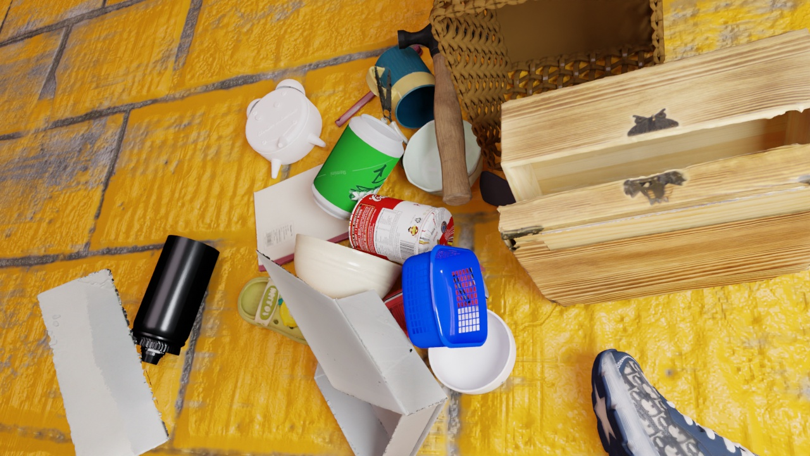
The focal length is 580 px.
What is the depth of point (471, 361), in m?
0.68
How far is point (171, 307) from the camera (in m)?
0.89
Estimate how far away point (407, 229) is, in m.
0.74
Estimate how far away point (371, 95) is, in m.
0.96
